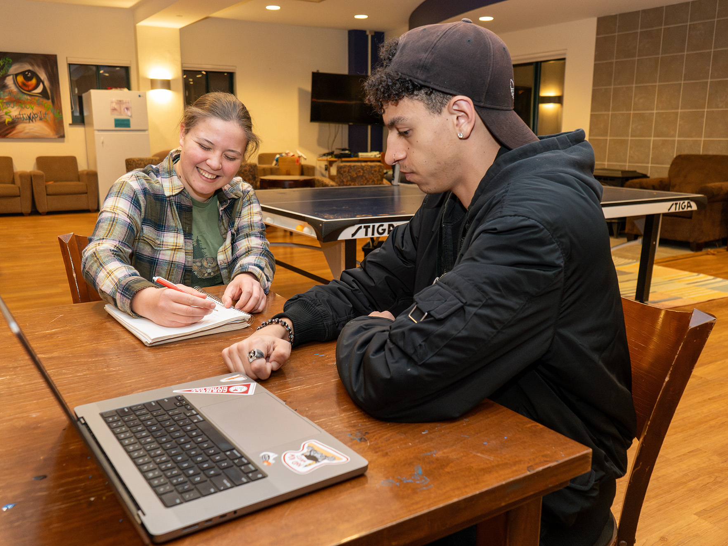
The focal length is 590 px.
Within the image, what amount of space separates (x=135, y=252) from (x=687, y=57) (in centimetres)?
719

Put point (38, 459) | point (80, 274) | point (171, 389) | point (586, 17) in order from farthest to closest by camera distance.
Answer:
1. point (586, 17)
2. point (80, 274)
3. point (171, 389)
4. point (38, 459)

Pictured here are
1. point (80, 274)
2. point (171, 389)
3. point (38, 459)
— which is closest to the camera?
point (38, 459)

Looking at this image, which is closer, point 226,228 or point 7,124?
point 226,228

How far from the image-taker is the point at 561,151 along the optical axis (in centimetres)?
97

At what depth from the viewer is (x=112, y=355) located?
1.02 metres

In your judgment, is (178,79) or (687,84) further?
(178,79)

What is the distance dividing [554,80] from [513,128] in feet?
27.6

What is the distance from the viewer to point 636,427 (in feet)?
3.31

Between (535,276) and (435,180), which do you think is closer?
(535,276)

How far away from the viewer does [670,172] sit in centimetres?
673

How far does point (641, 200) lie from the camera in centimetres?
345

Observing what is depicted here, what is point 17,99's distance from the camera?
8.64 meters

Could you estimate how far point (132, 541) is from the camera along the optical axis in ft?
1.79

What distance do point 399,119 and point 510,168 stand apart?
0.69 ft

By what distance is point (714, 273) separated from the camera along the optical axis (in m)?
5.01

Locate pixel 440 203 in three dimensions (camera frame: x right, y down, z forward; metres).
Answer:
(0.16, -0.15, 1.24)

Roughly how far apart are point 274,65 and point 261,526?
10.7 meters

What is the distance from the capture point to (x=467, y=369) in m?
0.77

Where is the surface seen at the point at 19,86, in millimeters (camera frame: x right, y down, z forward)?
(-5091, -2761, 8580)

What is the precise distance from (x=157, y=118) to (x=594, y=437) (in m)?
9.46

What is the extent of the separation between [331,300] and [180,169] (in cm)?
73

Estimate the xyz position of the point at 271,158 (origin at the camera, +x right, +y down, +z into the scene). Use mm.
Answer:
(-1651, -2039, 10369)
